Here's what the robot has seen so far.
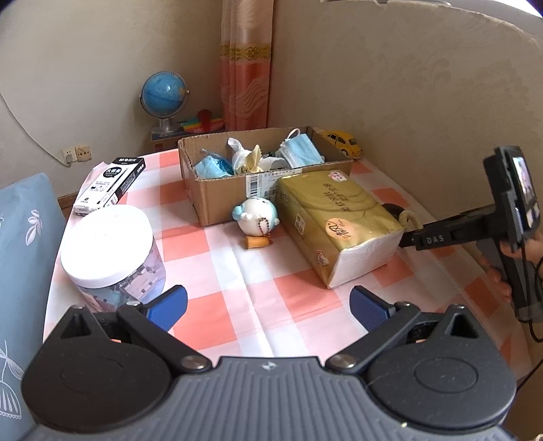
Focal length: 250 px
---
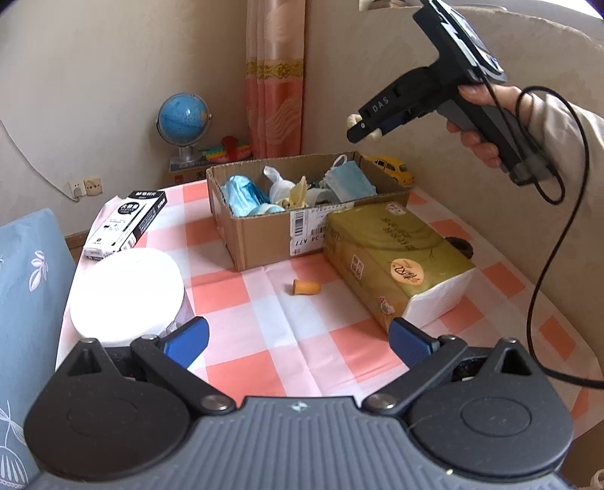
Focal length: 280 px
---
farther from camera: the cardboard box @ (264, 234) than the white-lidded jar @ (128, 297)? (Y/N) Y
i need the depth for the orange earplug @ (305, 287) Approx. 27.2 cm
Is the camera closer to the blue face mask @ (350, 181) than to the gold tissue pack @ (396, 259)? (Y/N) N
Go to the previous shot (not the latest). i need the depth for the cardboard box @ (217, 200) Approx. 29.3 cm
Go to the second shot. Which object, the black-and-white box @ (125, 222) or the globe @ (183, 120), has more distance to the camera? The globe
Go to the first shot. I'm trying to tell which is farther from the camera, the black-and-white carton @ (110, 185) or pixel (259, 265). The black-and-white carton @ (110, 185)
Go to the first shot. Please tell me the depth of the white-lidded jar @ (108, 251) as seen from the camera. Approx. 19.0 cm
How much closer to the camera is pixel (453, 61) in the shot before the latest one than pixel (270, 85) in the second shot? 50.2 cm
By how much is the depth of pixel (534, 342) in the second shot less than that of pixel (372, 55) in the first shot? 17.9 cm
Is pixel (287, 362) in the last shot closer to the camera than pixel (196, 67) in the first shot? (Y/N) Y
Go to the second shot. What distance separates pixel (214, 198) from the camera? Approx. 32.7 cm
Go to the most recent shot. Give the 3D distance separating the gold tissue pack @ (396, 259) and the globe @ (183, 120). Approx. 96.8 cm
